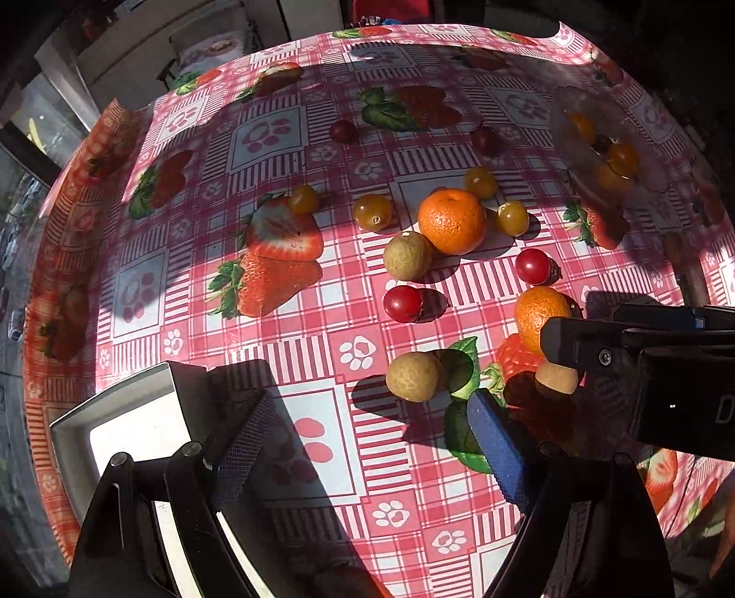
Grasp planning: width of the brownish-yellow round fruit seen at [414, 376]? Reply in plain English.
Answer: Probably around 2.7 cm.
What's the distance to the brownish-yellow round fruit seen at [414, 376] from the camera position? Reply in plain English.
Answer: Maybe 12.4 cm.
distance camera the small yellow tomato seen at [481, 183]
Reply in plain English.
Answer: About 15.6 cm from the camera.
